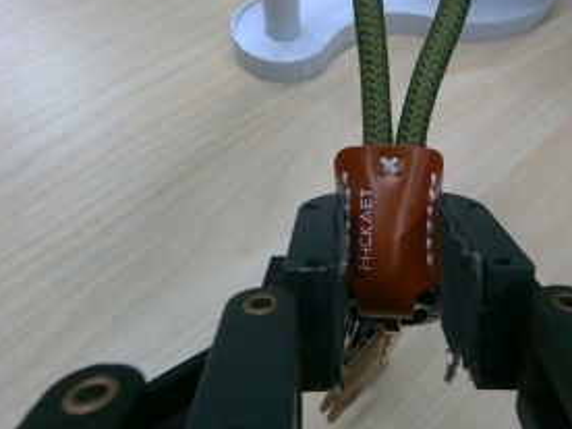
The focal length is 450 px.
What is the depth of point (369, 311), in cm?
9.0
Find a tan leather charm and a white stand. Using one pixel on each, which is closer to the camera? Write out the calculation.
Tan leather charm: pixel (386, 173), depth ≈ 8.8 cm
White stand: pixel (282, 56), depth ≈ 24.6 cm
Comparison: 8.8 < 24.6
Closer to the camera: tan leather charm
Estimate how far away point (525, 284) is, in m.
0.069
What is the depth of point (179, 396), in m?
0.064
